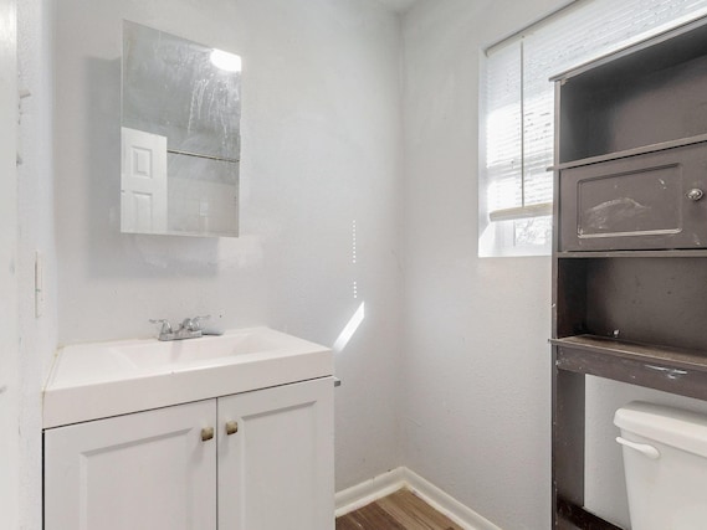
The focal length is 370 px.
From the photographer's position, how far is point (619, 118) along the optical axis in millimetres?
1218

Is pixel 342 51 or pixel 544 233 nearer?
pixel 544 233

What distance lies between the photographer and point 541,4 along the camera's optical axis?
55.5 inches

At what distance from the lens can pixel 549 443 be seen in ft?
4.54

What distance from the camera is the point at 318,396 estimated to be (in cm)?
115

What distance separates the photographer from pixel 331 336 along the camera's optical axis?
1.76 metres

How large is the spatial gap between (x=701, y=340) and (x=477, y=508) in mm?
1096

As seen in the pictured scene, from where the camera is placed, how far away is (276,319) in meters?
1.60

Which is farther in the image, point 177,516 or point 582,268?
point 582,268

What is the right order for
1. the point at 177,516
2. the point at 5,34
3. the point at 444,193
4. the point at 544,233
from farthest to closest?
the point at 444,193 > the point at 544,233 > the point at 177,516 > the point at 5,34

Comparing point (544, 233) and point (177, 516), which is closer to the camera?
point (177, 516)

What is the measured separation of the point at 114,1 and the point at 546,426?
7.12 feet

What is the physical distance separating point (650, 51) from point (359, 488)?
2.00 meters

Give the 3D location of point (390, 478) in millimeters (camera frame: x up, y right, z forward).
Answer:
(-1110, 190, 1914)

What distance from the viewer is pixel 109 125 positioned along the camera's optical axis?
1237 millimetres

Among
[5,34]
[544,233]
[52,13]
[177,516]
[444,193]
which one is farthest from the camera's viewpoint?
[444,193]

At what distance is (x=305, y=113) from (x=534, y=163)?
1009 mm

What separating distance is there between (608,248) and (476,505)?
4.09ft

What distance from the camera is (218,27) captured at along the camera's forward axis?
1448 mm

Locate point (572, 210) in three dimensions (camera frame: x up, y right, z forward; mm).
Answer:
(162, 646, 1118)

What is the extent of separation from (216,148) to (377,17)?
3.86ft

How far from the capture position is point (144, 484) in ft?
2.81

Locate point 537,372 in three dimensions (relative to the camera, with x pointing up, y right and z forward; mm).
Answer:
(-407, 690, 1415)
